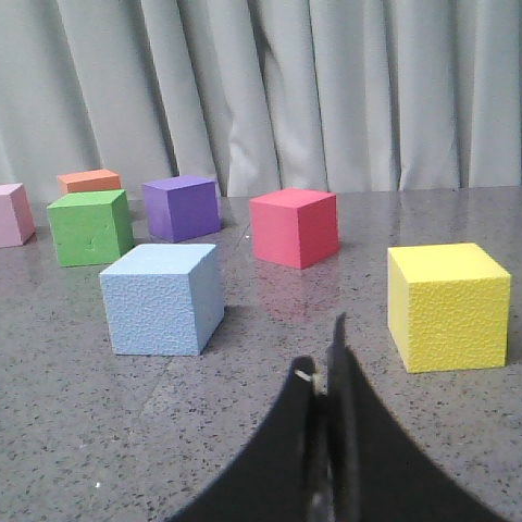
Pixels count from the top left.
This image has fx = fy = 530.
How far left/right must the TCP travel to sit in line with the yellow cube at x=448, y=305?

right by 7.2 cm

Along the approach direction, how far is the yellow cube at x=448, y=305 past the fingertips?

about 18.1 cm

